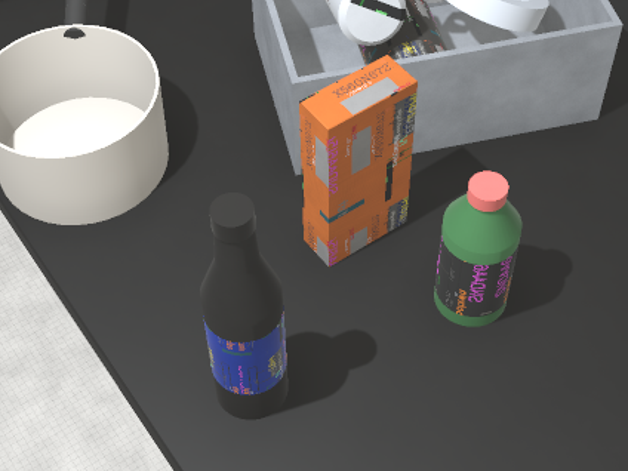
* **the bottle at (477, 252)–the spot at pixel (30, 122) distance:** 49 centimetres
* **the pot at (73, 110) distance to camera:** 113 centimetres
* **distance from camera to the spot at pixel (182, 168):** 108 centimetres
* **the spot at pixel (557, 2) distance to camera:** 114 centimetres
